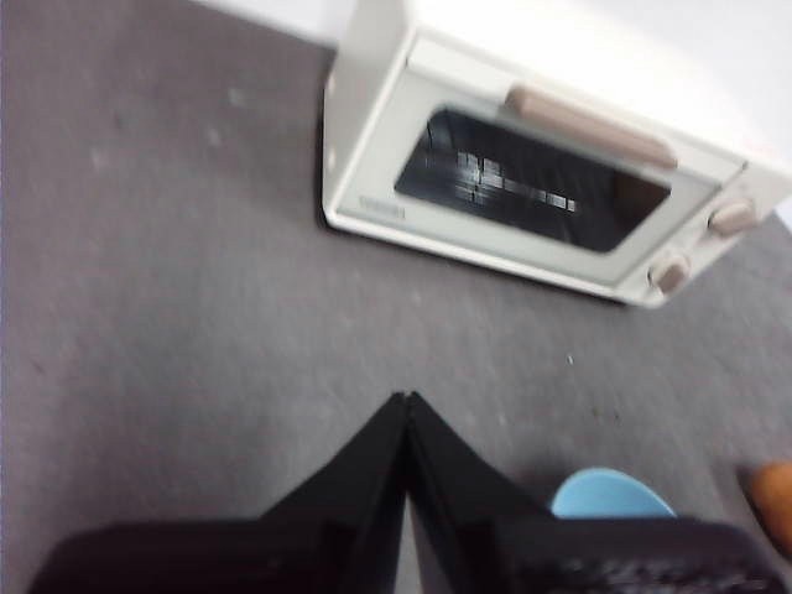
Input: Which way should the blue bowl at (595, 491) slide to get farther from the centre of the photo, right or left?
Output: Right.
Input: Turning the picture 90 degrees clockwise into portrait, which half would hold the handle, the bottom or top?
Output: Bottom.
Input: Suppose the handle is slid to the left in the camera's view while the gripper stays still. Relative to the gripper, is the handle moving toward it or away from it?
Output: Toward it.
